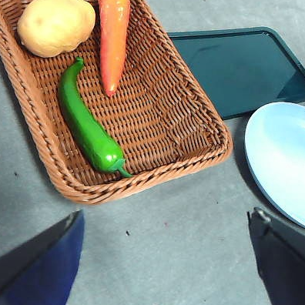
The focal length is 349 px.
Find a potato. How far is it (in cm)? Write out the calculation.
Location: (56, 24)
Edges: (18, 35), (93, 11)
Apparent span = √((93 − 18)² + (35 − 11)²) = 79 px
Physical span ≈ 9.1 cm
Depth = focal length × physical span / apparent span = 349 × 9.1 / 79 = 40.2 cm
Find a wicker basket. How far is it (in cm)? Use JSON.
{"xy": [212, 130], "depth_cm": 38.8}
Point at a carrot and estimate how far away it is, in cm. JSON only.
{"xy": [114, 30], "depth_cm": 42.1}
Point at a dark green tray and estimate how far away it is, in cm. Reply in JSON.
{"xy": [240, 69], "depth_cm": 55.0}
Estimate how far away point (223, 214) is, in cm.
40.1
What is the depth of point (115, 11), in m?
0.424
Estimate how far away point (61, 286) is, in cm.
10.7
